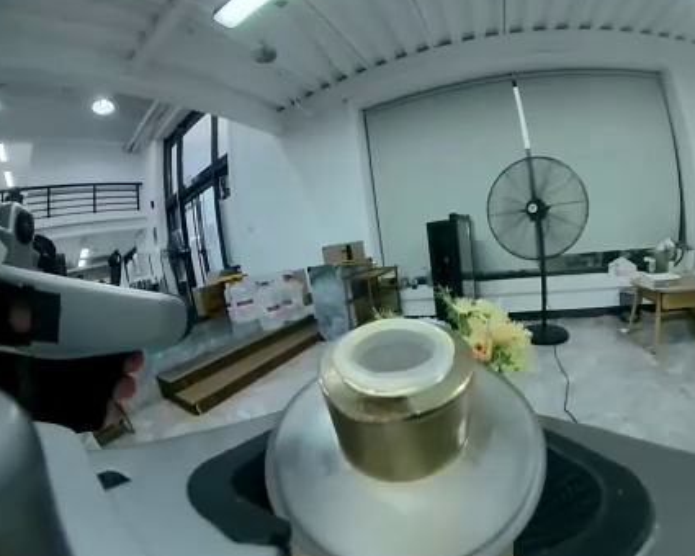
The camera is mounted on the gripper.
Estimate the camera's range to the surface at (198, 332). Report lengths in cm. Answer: 283.6
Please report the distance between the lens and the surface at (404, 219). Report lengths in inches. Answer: 102.8
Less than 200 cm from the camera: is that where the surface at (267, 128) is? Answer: Nope.
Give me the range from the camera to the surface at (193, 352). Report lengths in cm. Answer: 220.6
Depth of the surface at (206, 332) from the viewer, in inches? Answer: 109.7
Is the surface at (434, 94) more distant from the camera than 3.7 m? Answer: Nope.
